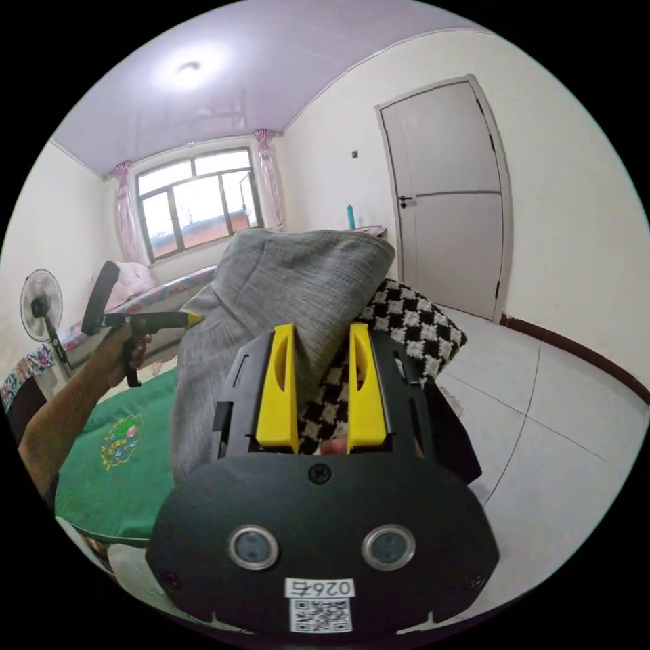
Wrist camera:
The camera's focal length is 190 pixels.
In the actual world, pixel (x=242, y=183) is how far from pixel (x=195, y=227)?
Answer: 1.26 metres
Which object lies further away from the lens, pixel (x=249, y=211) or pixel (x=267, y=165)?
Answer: pixel (x=249, y=211)
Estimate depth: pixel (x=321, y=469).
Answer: 0.05 metres
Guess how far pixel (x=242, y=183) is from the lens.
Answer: 2.85 metres
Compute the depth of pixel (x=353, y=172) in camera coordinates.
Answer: 2.05 metres
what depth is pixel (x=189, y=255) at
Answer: 2.65 metres
